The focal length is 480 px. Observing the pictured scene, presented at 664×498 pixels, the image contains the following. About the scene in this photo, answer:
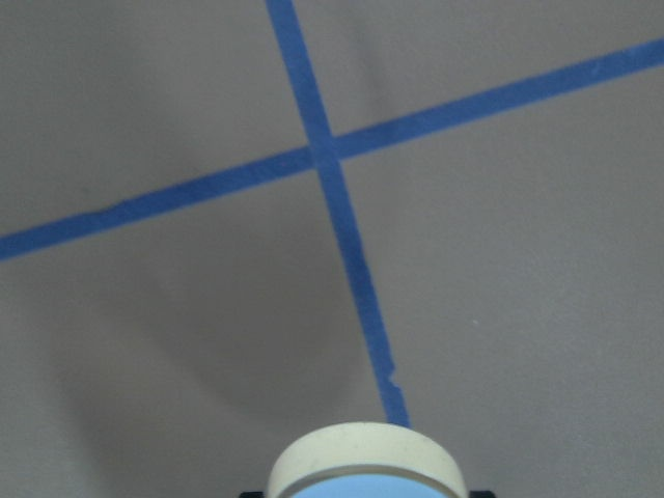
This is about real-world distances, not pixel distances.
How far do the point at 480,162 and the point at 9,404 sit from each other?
0.778 ft

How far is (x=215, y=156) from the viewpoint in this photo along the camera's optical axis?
0.645 ft

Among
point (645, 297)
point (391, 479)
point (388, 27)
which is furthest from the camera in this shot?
point (645, 297)

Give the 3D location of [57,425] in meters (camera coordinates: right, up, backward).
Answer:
(-0.128, -0.082, -0.224)

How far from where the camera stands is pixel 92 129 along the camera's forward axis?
0.638 ft

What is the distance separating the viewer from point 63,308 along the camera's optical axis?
0.211 m

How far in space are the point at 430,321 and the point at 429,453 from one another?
0.277ft

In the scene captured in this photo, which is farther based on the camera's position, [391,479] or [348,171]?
[348,171]

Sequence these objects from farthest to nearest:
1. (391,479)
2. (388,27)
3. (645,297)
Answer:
(645,297) → (388,27) → (391,479)

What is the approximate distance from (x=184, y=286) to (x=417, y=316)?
0.336ft

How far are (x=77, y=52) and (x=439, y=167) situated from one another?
0.495ft

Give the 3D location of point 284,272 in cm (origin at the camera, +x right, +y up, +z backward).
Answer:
(-2.0, -0.9, -20.6)

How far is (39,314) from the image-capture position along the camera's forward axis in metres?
0.212

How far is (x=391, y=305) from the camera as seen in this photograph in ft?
0.689

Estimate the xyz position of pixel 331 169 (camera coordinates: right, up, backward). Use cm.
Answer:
(0.0, 3.4, -20.0)

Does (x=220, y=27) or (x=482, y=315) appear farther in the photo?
(x=482, y=315)

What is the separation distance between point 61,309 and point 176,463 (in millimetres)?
89

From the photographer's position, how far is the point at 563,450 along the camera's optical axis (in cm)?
22.3

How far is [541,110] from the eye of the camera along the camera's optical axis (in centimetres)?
19.1

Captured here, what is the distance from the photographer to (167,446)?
225mm

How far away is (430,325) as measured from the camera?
0.211 m

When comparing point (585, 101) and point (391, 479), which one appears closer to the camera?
point (391, 479)

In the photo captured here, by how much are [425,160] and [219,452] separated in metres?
0.163
